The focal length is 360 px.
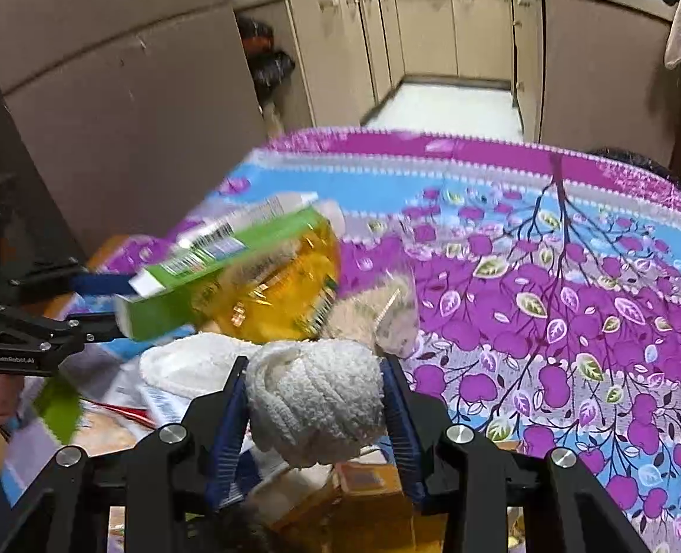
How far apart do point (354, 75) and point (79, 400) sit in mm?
1710

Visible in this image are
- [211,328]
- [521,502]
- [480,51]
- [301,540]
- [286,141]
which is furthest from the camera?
[480,51]

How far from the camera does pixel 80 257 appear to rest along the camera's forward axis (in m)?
0.533

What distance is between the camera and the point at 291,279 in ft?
0.698

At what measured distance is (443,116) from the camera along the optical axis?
181.8 centimetres

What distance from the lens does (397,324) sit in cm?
19.5

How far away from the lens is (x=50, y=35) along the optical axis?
328 millimetres

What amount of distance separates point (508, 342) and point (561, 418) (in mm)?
61

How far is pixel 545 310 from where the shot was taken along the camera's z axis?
223 mm

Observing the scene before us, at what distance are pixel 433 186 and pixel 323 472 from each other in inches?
11.30

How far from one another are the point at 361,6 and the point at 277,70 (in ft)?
2.783

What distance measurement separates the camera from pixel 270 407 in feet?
0.337

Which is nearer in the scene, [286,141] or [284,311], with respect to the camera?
[284,311]

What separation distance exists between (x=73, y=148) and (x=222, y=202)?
13.04 inches

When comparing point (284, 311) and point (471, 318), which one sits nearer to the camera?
point (284, 311)

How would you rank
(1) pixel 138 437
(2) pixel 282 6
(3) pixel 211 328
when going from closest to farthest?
(1) pixel 138 437 → (3) pixel 211 328 → (2) pixel 282 6

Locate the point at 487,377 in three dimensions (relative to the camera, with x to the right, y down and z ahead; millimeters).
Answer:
(88, 60, 197)

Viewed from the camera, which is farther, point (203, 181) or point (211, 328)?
point (203, 181)

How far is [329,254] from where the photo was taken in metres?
0.229

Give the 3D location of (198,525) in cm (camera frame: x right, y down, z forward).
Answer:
(-6.7, 12.3, 13.7)

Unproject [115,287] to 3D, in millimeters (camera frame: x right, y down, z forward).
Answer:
(-169, 9, 236)

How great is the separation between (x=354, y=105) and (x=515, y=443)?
1.692 metres

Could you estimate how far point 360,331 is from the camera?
0.650 feet
